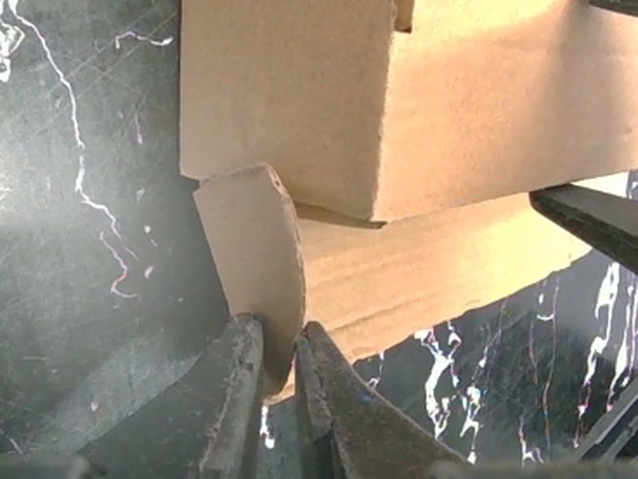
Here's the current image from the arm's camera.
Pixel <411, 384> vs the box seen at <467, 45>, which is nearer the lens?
box seen at <467, 45>
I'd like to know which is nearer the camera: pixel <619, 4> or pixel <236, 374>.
pixel <236, 374>
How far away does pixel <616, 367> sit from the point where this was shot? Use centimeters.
39.5
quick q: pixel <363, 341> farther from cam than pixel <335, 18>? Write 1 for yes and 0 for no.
1
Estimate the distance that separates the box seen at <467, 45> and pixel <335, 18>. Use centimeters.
2.5
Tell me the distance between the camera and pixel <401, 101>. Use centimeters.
12.1
